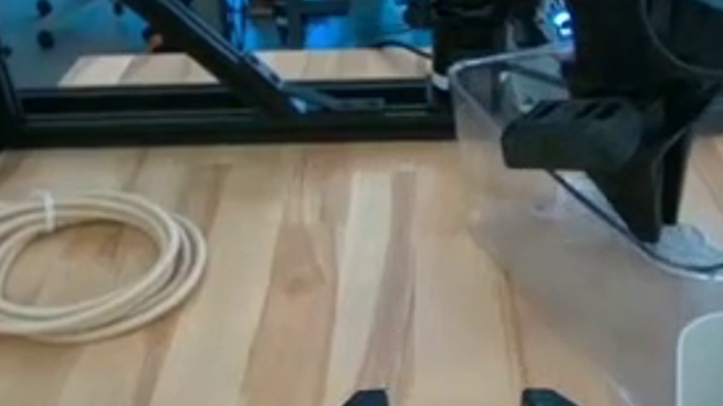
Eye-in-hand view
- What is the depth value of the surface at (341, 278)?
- 50.3 centimeters
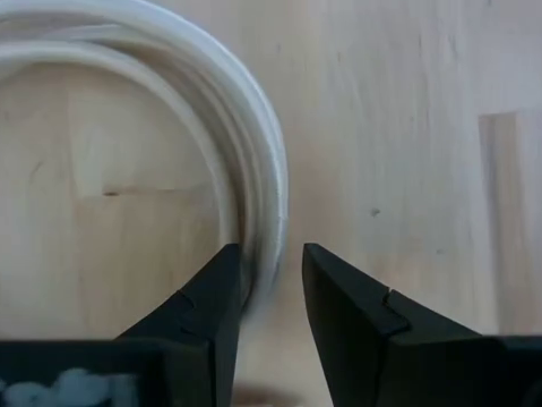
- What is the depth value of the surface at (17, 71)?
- 11.4 centimeters
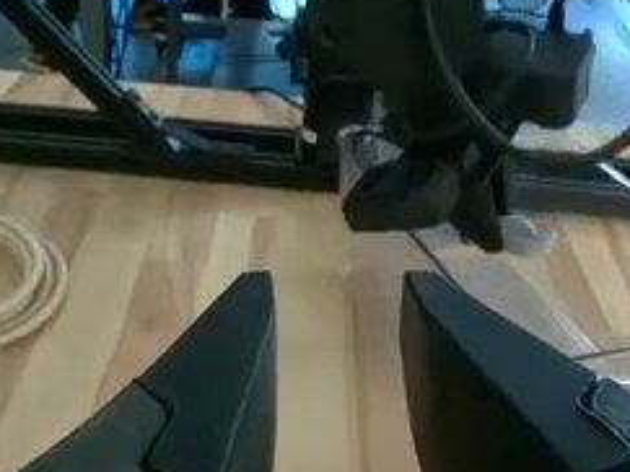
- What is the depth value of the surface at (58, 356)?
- 47.3 centimeters
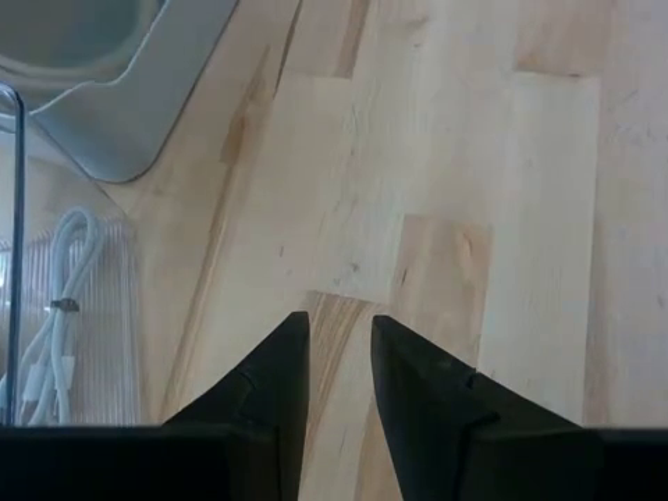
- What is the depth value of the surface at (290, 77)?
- 27.3 centimeters
